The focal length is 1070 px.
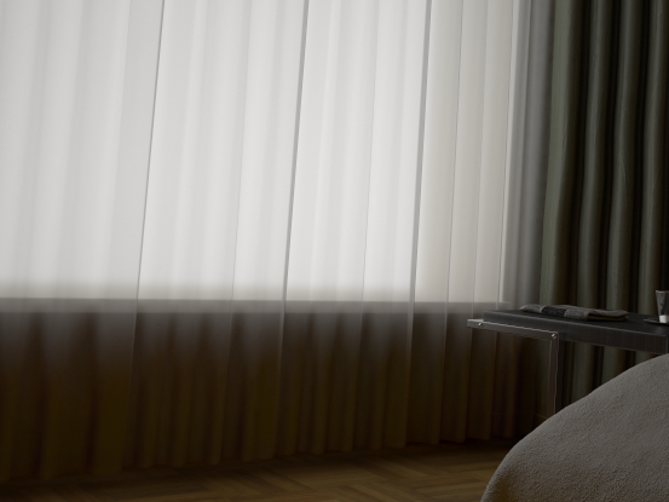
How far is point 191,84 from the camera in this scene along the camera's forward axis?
2.89 metres

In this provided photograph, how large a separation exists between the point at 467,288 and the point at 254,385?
82 centimetres

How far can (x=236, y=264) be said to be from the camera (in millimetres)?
2999

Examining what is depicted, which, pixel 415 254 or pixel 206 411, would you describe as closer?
pixel 206 411

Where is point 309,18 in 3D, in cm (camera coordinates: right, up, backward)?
(-7, 68, -309)

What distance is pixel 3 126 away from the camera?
2.61 m

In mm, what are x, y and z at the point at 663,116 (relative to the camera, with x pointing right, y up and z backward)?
(1074, 438, -3443)

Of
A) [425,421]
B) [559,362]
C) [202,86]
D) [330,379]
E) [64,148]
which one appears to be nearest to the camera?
[559,362]

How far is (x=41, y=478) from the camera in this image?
2697 mm

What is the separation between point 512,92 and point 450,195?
46 centimetres

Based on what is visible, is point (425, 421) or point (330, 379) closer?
point (330, 379)

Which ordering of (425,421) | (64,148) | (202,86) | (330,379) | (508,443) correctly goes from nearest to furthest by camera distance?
(64,148), (202,86), (330,379), (425,421), (508,443)

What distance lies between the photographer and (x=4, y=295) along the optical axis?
2.65 m

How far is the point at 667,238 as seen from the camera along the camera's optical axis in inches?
138

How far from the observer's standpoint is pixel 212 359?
297cm

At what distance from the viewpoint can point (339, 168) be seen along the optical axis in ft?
10.3

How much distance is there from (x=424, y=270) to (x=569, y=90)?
79cm

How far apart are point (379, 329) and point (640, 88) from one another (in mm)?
1213

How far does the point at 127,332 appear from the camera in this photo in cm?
280

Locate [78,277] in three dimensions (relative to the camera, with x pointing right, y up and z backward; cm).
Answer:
(-65, -7, -274)

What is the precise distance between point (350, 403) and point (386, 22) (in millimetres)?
1159

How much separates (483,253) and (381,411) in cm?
64
